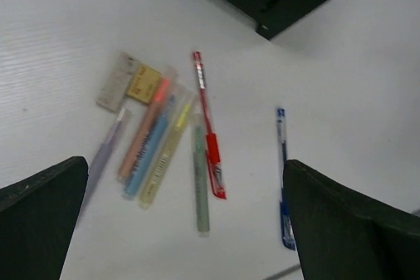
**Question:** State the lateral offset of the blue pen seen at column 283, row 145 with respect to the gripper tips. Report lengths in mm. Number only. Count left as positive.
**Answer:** -100

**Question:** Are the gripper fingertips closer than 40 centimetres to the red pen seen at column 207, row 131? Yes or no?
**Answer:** Yes.

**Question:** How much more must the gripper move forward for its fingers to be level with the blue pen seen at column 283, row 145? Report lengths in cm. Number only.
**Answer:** 12.5

